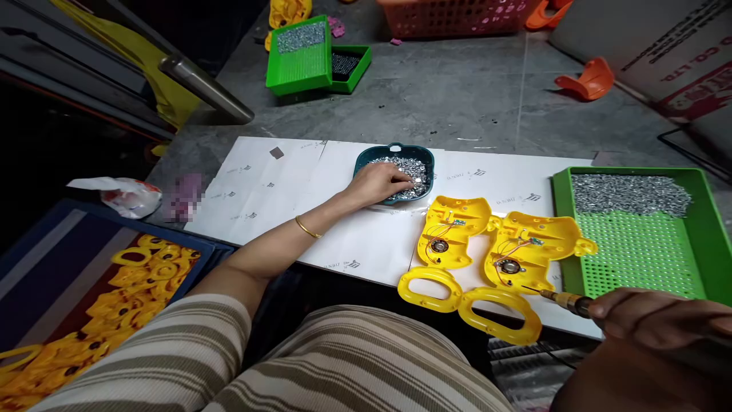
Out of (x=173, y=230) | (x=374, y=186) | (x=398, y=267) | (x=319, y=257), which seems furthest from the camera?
(x=173, y=230)

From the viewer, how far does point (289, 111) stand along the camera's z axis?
1.525 feet

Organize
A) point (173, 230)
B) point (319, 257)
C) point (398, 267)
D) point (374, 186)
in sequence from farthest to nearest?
point (173, 230), point (319, 257), point (398, 267), point (374, 186)

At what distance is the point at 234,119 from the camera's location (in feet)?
1.55

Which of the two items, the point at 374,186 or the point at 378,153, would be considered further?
the point at 378,153

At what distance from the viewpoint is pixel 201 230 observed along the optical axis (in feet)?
1.34

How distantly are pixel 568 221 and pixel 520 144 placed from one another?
0.627 feet

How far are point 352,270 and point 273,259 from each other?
0.13 m

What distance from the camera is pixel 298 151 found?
0.42 metres

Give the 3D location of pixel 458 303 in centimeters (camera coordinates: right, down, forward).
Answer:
(12.7, 18.5, 26.7)

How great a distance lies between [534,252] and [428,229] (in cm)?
15.1

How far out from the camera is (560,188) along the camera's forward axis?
11.09 inches

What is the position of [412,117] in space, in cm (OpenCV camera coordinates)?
(8.8, -24.7, 38.7)

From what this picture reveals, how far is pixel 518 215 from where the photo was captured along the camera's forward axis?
262 millimetres

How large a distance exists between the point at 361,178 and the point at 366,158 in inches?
3.59

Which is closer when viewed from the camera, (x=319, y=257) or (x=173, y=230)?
(x=319, y=257)

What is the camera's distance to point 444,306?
0.27 metres

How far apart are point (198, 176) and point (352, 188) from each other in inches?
17.60

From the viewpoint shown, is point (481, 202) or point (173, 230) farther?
point (173, 230)

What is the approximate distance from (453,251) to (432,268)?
1.96 inches

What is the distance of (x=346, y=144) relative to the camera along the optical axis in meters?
0.40

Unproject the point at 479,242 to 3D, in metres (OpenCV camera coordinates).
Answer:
(0.173, 0.076, 0.294)

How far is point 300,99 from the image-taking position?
18.33 inches
